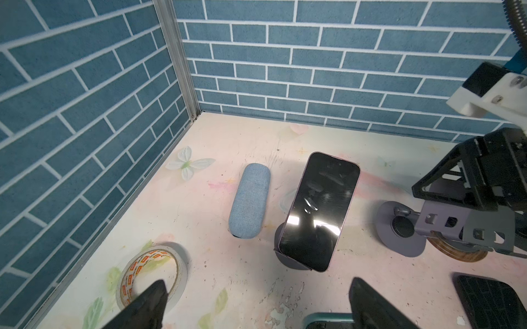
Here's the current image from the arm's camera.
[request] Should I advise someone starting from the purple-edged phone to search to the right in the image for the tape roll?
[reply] No
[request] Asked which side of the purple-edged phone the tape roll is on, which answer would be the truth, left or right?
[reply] Left
